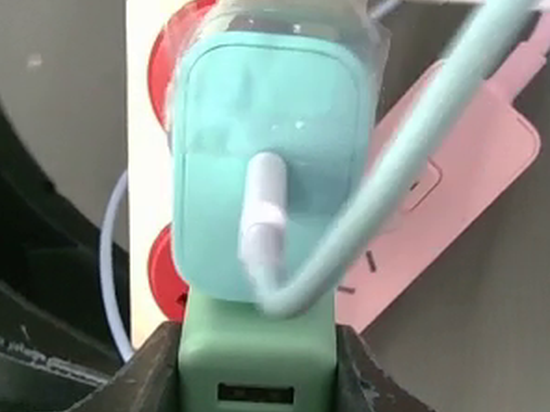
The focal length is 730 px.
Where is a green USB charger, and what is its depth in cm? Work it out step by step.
Position in the image: (255, 373)
Edge pixels: (180, 401), (330, 403)
Size in the image = sqrt((330 - 180)^2 + (403 - 401)^2) = 150 px
Real size: about 2.5 cm
Distance = focal length * real size / size in the image = 730 * 2.5 / 150 = 12.2 cm
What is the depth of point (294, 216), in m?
0.111
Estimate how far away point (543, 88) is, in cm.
24.9
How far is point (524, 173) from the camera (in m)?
0.253
